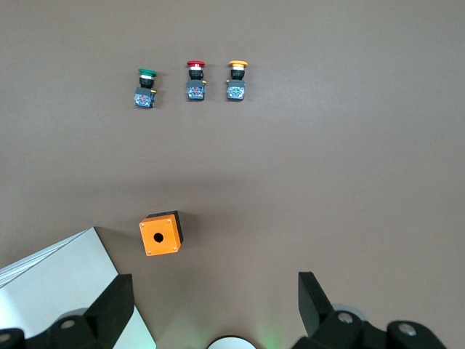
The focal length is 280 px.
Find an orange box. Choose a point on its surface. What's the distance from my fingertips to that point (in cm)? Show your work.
Where the fingertips would meet: pixel (215, 278), depth: about 16.4 cm
Orange box: pixel (160, 229), depth: about 61.0 cm
Ahead = object depth - fingertip depth = 61.0 - 16.4 = 44.6 cm
Right of the fingertips: about -14.8 cm
Down from the fingertips: about 5.7 cm
Total distance = sqrt(ahead^2 + right^2 + down^2) = sqrt(44.6^2 + (-14.8)^2 + 5.7^2) = 47.3 cm
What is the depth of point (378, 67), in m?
0.596
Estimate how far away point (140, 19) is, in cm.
59.9
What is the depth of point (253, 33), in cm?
59.5
